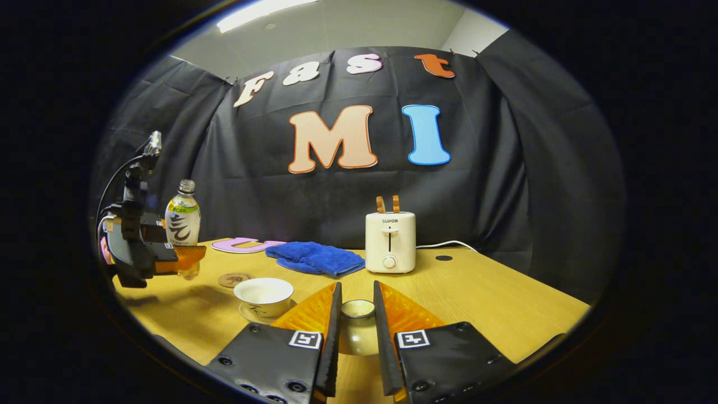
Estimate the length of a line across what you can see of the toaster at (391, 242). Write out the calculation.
Actual span ≈ 12.7 cm
Edge pixels: (365, 242), (415, 242)
Span in the image = 415 − 365 = 50 px
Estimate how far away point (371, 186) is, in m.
0.706
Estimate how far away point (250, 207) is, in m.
0.831
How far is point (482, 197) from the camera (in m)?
0.595
